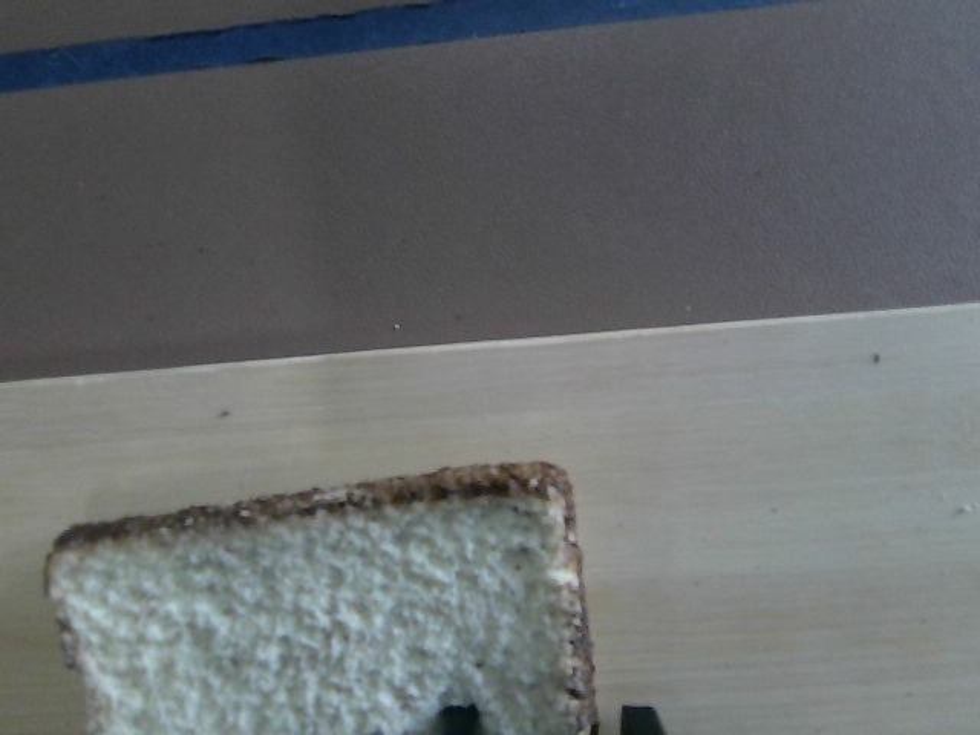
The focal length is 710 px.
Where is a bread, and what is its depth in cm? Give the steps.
Pixel: (362, 608)
Endpoints: (52, 599), (582, 599)
Apparent size = 582 - 52 = 530 px
Physical size ≈ 9.8 cm
Depth = focal length * physical size / apparent size = 710 * 9.8 / 530 = 13.1 cm
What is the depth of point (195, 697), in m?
0.130
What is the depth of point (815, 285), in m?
0.166
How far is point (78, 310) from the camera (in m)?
0.178
